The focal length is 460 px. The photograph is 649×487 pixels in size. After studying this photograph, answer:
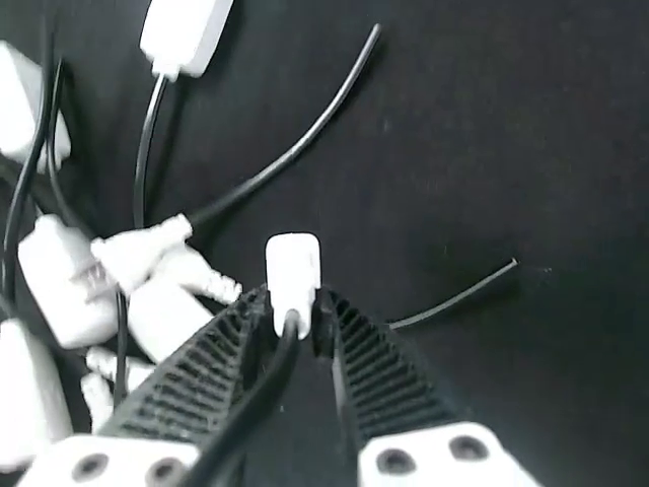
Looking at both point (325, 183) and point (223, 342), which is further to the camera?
point (325, 183)

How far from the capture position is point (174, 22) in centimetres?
21.2

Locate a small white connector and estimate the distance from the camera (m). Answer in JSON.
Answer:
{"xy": [293, 267], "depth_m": 0.130}

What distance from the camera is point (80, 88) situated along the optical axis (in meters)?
0.232

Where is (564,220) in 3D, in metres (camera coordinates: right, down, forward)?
(0.109, -0.007, 0.205)

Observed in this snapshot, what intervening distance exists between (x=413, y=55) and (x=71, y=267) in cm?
18.3

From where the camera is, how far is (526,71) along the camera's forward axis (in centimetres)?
21.8

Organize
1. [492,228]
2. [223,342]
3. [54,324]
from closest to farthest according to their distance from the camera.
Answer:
[223,342], [54,324], [492,228]

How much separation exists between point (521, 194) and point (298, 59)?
12.3 cm

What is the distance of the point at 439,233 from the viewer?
0.683 ft

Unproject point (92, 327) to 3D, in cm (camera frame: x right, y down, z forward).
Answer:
(-9.5, 3.8, 19.5)

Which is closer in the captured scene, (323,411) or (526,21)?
(323,411)

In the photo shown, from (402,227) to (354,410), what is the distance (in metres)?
0.132

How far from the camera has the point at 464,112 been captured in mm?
217

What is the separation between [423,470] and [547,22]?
0.223 m

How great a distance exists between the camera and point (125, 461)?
0.073 meters

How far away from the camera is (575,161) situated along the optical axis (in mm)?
209

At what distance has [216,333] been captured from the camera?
0.362ft
